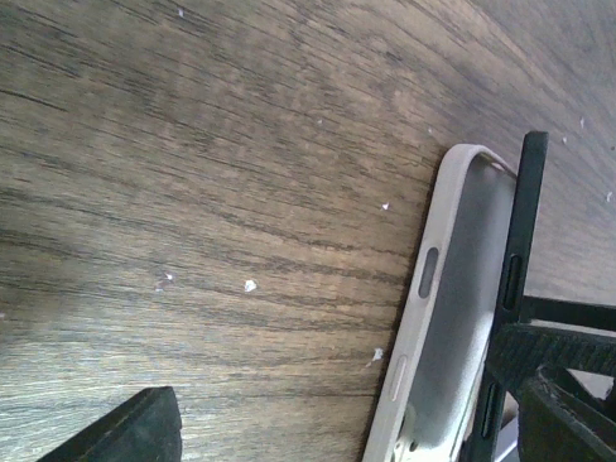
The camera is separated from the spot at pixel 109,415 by 3.2 inches.
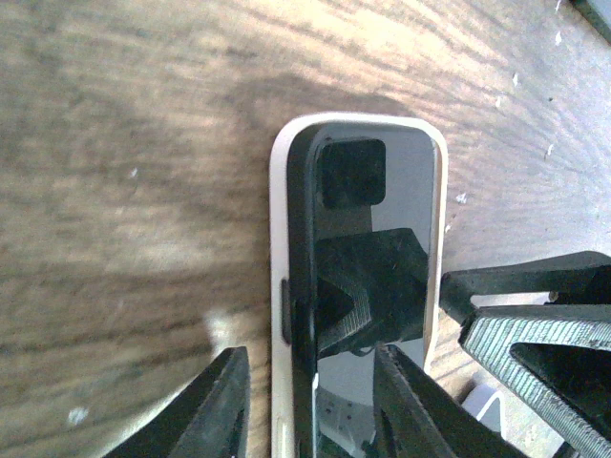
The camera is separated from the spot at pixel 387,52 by 4.9 inches.
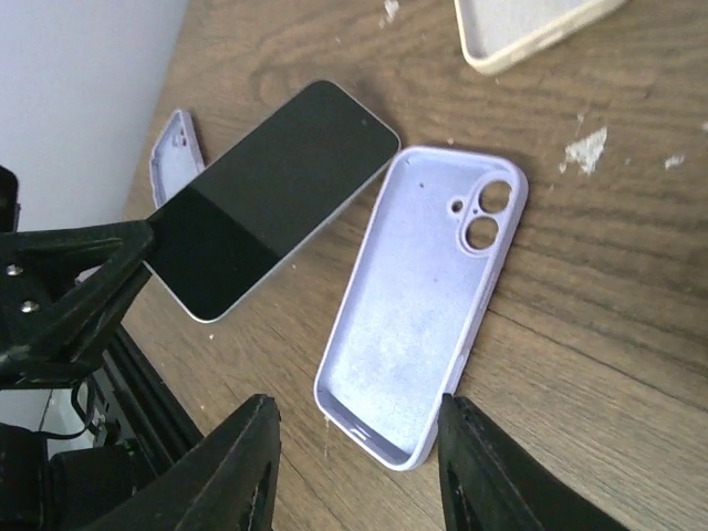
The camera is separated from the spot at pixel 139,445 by 14.7 inches.
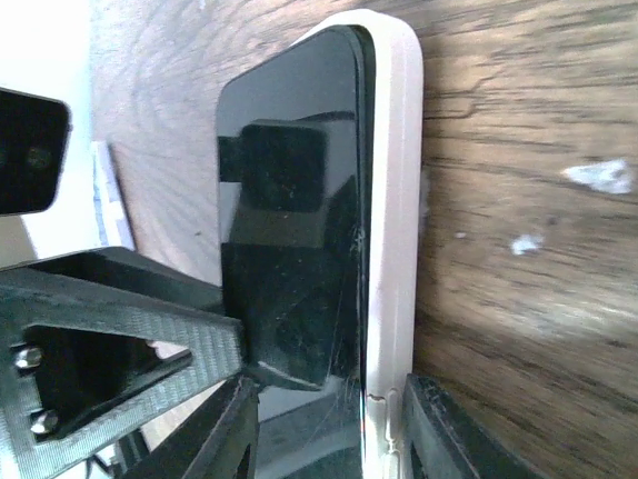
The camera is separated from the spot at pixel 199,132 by 8.4 inches.
